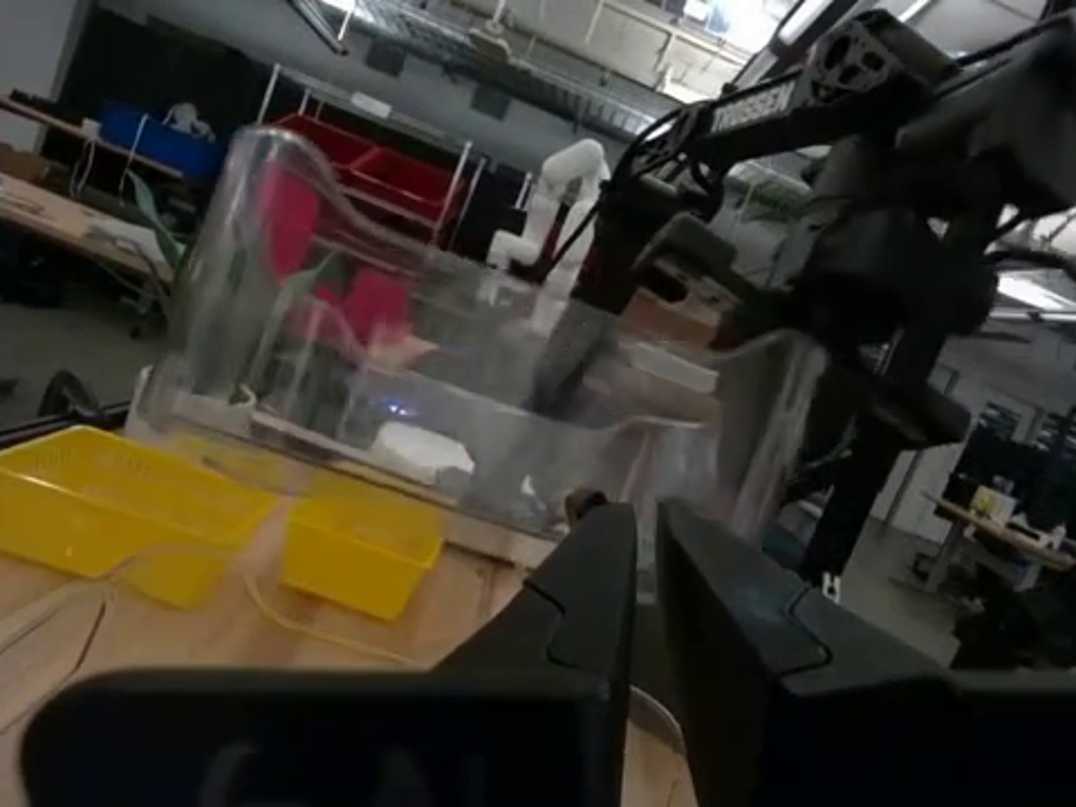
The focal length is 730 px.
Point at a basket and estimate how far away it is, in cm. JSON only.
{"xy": [355, 552], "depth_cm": 55.4}
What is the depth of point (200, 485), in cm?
56.1
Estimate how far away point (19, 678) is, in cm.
36.9
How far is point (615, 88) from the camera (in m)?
4.52
